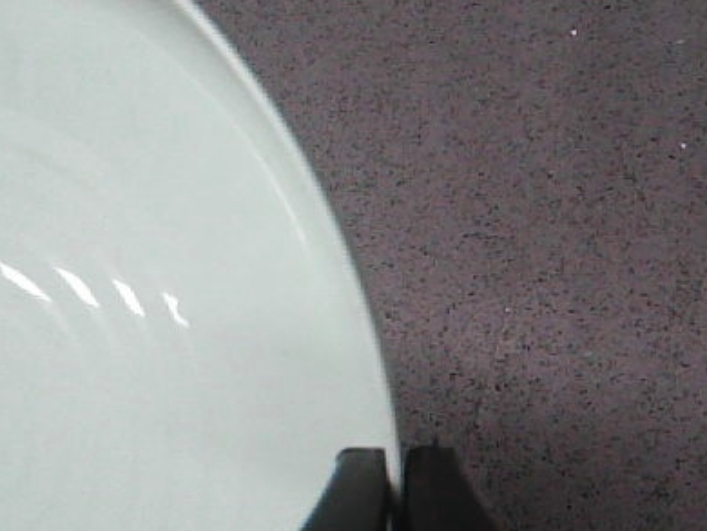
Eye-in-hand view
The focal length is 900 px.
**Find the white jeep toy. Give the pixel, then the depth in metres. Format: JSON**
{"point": null, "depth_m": null}

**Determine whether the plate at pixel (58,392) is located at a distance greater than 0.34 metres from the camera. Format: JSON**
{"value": false}

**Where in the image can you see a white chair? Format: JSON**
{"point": null}

